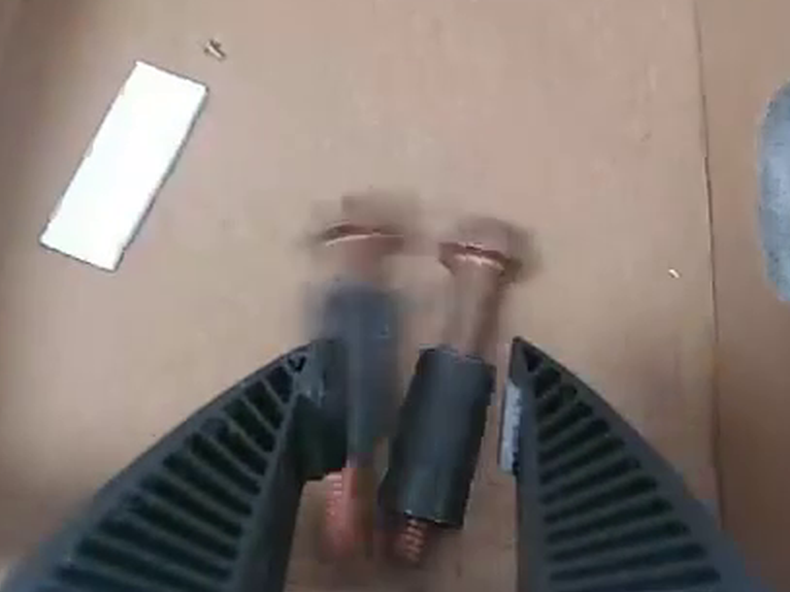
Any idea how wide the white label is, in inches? 0.8 inches
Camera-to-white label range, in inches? 8.2 inches
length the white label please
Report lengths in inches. 2.0 inches
